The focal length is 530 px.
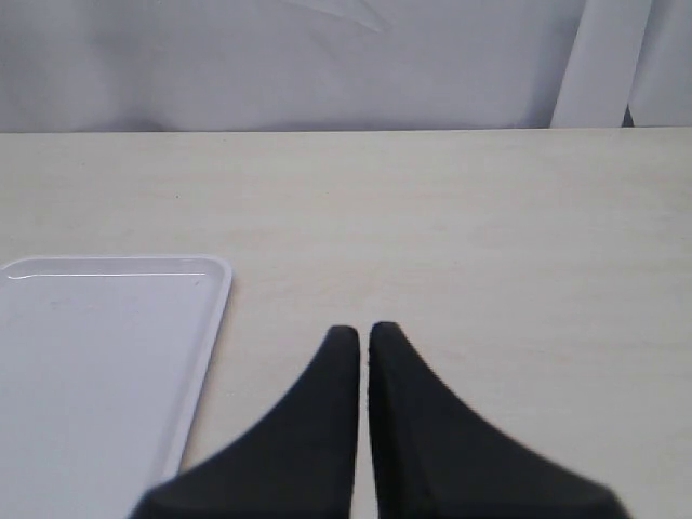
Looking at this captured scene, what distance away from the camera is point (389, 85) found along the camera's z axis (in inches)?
27.71

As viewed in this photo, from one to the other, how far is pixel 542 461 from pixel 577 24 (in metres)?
0.713

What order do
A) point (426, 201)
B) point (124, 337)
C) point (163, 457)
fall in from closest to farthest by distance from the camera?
point (163, 457)
point (124, 337)
point (426, 201)

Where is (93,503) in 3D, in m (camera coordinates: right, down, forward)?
(-0.135, 0.142, 0.288)

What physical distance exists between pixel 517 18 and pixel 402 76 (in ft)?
0.499

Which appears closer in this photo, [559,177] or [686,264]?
[686,264]

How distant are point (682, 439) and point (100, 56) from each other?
714 mm

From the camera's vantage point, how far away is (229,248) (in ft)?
1.586

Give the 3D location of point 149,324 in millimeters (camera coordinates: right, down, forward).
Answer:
(-146, 65, 401)

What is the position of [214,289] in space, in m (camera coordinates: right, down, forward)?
(-0.105, 0.041, 0.432)

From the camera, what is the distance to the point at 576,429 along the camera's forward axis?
0.324m

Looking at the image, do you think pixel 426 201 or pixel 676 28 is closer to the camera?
pixel 426 201

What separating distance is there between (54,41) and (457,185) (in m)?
0.524

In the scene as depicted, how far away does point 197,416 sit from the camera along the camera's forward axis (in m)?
0.332

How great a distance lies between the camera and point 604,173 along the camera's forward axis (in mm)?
606

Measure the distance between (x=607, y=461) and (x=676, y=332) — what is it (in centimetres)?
13.9

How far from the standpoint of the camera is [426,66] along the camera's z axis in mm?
690

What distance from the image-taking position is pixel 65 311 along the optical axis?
1.353ft

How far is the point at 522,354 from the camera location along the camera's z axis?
0.375 m

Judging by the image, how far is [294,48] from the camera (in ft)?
2.220

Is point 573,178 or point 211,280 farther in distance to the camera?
point 573,178

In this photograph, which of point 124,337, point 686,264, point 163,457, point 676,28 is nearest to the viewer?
point 163,457

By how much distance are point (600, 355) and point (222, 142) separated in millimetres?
499
